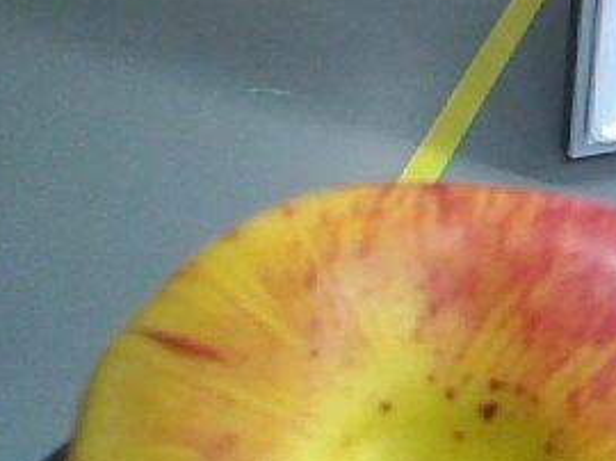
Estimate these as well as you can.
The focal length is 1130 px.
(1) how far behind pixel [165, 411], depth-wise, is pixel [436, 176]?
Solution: Looks like 1.59 m.
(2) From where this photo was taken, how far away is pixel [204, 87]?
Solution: The depth is 1.89 m.
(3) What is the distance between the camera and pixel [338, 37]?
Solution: Pixel [338, 37] sits about 1.94 m away.
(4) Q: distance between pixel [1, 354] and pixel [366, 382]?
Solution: Best guess: 1.54 m.
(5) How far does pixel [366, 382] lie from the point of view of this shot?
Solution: 0.09 m or so.
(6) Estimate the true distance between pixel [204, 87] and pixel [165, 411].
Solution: Roughly 1.83 m.
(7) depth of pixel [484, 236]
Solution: It's 0.10 m away.
